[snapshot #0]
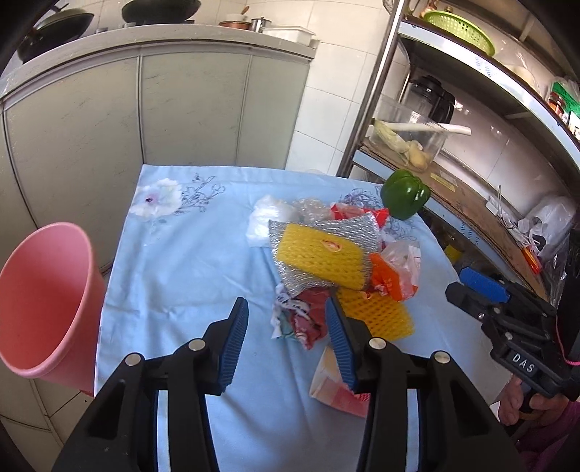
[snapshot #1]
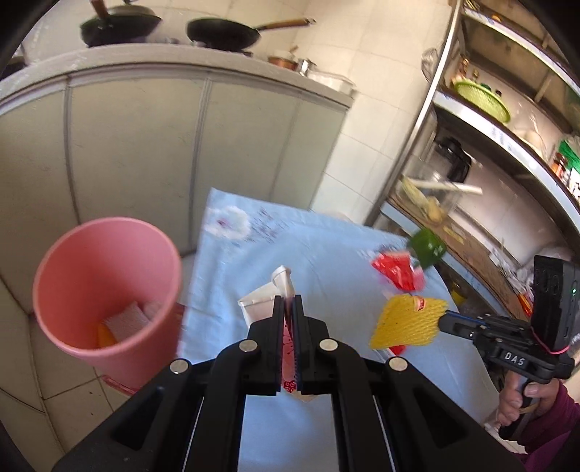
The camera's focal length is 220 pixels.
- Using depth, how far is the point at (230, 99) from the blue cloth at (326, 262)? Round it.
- Around 57 cm
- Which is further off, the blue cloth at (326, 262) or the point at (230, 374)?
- The blue cloth at (326, 262)
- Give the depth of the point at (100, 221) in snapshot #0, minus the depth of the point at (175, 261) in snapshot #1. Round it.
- 25 cm
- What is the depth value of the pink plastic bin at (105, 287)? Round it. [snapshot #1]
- Around 30 cm
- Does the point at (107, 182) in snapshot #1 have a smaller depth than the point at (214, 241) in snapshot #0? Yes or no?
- No
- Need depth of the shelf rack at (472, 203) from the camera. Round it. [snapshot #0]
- Around 50 cm
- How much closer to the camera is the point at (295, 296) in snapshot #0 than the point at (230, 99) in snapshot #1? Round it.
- 38 cm
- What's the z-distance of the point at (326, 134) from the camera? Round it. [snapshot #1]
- Around 101 cm
